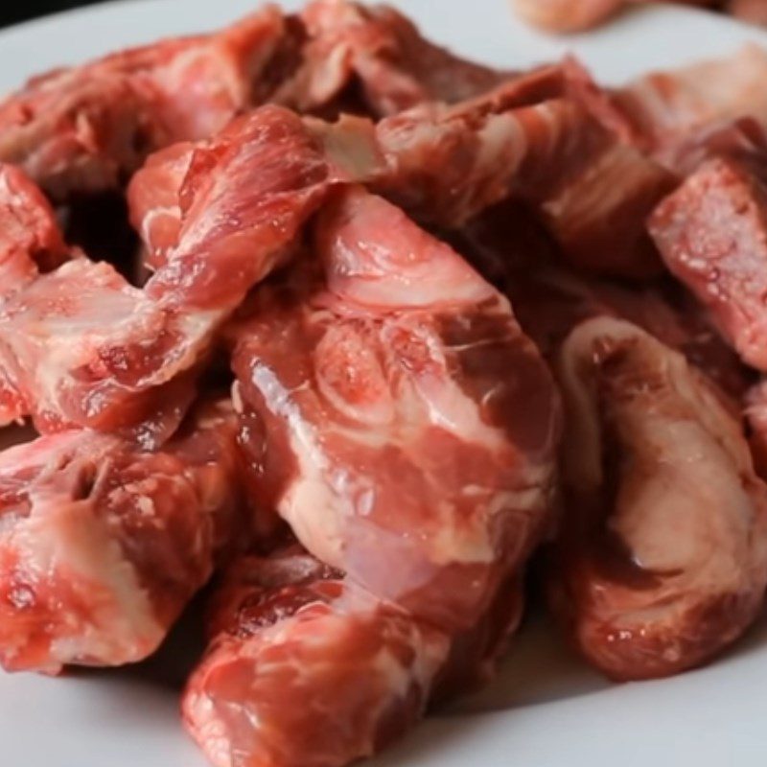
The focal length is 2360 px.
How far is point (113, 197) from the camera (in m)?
0.50
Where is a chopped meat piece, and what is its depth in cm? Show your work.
Pixel: (399, 414)
Edges: (326, 207), (472, 621)
Apparent size = sqrt((472 - 326)^2 + (621 - 207)^2) = 439 px
Real size ≈ 7.5 cm
Distance = focal length * real size / apparent size = 2360 * 7.5 / 439 = 40.3 cm
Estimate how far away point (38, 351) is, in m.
0.42
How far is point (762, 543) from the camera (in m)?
0.42
